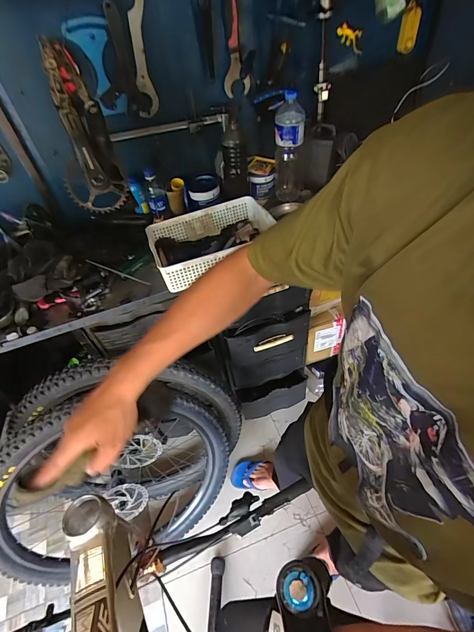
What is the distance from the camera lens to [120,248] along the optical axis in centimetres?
96.0

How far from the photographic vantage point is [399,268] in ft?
0.815

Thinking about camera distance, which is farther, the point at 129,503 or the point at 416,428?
the point at 129,503

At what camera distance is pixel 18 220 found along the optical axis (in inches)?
37.98

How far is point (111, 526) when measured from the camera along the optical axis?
411 millimetres

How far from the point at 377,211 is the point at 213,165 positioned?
36.26 inches

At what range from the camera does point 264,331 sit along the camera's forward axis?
42.39 inches

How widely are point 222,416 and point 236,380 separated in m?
0.244

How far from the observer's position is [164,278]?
794mm

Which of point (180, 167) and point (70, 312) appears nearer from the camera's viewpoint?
point (70, 312)

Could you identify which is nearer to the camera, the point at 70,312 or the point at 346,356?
the point at 346,356

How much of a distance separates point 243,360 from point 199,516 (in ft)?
1.979

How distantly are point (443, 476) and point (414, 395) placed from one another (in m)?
0.060

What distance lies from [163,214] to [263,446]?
3.299ft

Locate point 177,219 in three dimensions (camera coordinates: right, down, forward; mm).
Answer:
(-174, -281, 955)

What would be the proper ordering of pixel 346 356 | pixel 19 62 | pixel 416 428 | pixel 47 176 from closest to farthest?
pixel 416 428
pixel 346 356
pixel 19 62
pixel 47 176

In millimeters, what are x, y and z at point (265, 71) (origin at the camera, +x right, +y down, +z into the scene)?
(78, -679, 911)

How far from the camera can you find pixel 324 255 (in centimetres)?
34.5

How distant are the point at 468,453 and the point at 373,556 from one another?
0.373 m

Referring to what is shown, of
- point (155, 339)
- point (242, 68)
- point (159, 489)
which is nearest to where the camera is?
point (155, 339)

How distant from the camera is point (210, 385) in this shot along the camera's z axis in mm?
1010

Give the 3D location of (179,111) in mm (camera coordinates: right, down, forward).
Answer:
(-206, -729, 1169)

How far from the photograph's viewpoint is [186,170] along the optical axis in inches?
40.68
